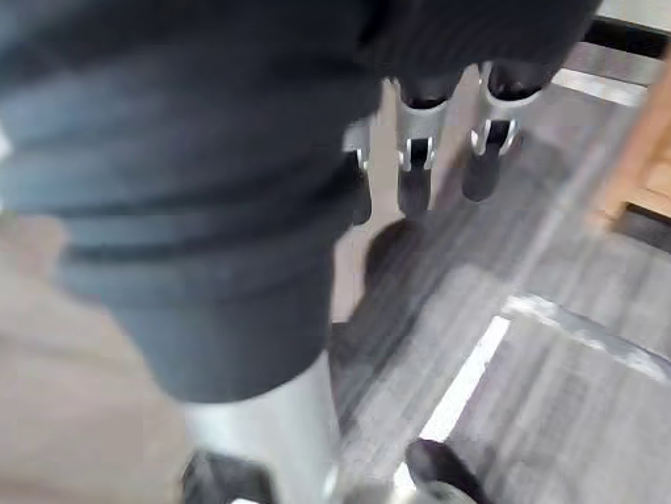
* **point (645, 272) distance from viewpoint:** 0.630 m.
* **camera depth of point (661, 425):** 0.532 m.
* **d(point (544, 332), point (645, 272)):** 0.182 m.
* **point (548, 345) z-depth:** 0.600 m.
* **which nearer point (525, 143) vs point (634, 473):** Point (634, 473).
* **point (16, 126) vs point (544, 332) closest:** Point (16, 126).
* **est. distance point (661, 425) to point (525, 143):** 0.493 m.
